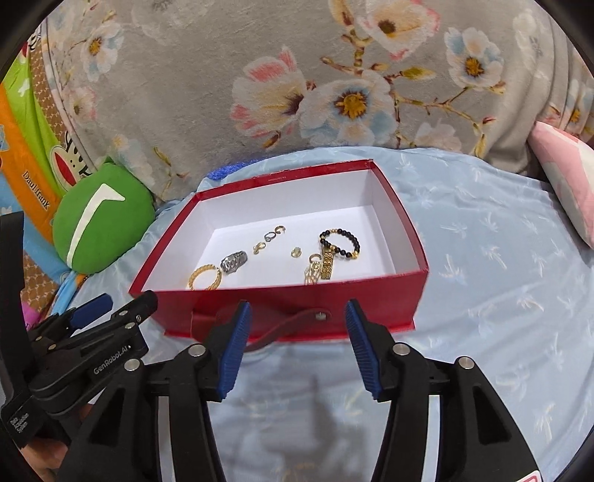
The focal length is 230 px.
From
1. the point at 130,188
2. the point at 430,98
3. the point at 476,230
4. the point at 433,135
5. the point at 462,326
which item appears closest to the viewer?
the point at 462,326

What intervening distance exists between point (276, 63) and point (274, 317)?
0.44 meters

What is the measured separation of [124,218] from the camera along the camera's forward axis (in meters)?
0.49

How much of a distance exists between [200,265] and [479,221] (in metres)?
0.49

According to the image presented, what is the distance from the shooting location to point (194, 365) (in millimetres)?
67

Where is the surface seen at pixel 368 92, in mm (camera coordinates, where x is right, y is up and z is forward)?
(142, 318, 374)

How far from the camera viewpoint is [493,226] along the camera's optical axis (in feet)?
0.95

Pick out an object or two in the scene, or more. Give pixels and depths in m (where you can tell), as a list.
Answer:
- pink pillow (564, 178)
- gold chain (311, 272)
- silver ring (234, 260)
- gold bangle (205, 276)
- red box (282, 297): 0.190 m
- black bead bracelet (340, 243)

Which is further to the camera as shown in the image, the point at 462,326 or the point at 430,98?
the point at 430,98

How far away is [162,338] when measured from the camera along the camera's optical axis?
0.890 feet

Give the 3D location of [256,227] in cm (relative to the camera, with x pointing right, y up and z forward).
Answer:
(-7.8, 4.1, 42.2)

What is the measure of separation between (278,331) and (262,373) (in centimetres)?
6.1

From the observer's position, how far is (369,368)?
0.07m

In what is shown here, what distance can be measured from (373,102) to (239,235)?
1.268 ft

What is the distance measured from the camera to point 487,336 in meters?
0.18

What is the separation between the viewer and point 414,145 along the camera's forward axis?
46.0 cm

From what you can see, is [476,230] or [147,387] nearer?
[147,387]

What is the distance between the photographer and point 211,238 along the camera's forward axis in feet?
1.42
